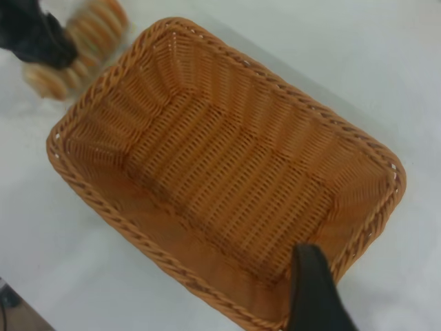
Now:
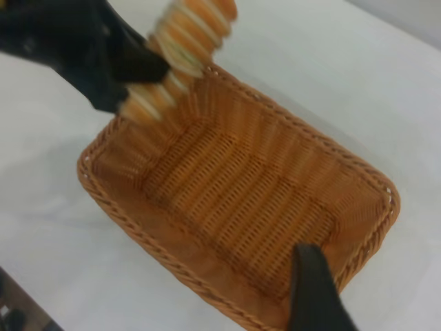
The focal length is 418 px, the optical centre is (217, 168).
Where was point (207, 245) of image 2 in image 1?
[195, 226]
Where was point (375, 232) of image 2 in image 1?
[378, 213]
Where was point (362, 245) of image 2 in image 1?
[363, 228]
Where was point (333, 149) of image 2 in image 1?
[332, 121]
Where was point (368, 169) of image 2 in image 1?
[371, 143]
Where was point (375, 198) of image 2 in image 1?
[378, 175]
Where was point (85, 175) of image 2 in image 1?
[56, 155]
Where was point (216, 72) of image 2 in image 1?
[200, 36]
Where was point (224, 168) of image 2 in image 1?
[213, 142]
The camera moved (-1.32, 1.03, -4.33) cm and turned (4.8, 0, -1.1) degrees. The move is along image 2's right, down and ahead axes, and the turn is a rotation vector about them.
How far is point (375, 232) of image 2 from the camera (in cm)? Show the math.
In image 1: (378, 213)
Lens distortion: small
With the camera's turn undone = (378, 213) rotated by (-4.8, 0, 1.1) degrees = (379, 252)
Parallax in y = 252 - 232 = 20 px
Pixels from centre = 252 - 168 = 84 px
Depth = (focal length · move down - pixels from centre · move ahead) / parallax = (418 · 1.03 - 84 · (-4.33)) / 20 = (430.54 - (-363.72)) / 20 = 794.26 / 20 = 39.7 cm
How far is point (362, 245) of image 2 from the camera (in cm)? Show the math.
In image 1: (363, 228)
Lens distortion: small
With the camera's turn undone = (363, 228) rotated by (-4.8, 0, 1.1) degrees = (364, 267)
Parallax in y = 267 - 245 = 22 px
Pixels from centre = 267 - 168 = 99 px
Depth = (focal length · move down - pixels from centre · move ahead) / parallax = (418 · 1.03 - 99 · (-4.33)) / 22 = (430.54 - (-428.67)) / 22 = 859.21 / 22 = 39.1 cm
